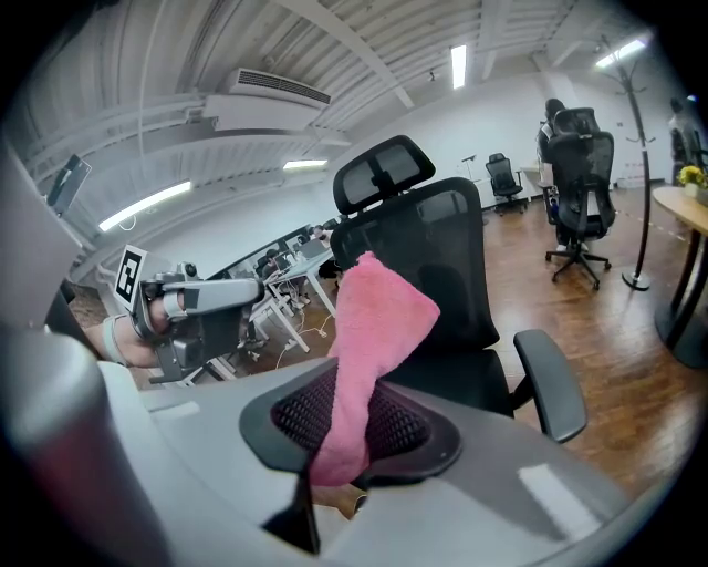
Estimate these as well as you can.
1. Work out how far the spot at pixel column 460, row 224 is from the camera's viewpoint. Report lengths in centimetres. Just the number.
33.2
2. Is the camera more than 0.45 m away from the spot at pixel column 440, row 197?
no
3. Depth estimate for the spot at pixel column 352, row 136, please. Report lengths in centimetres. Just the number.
299.1
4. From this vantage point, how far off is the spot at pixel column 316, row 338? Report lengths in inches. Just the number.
70.6
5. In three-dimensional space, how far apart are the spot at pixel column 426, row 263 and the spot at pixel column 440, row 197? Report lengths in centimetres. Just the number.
16.0
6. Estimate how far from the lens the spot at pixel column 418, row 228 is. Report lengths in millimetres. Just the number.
386
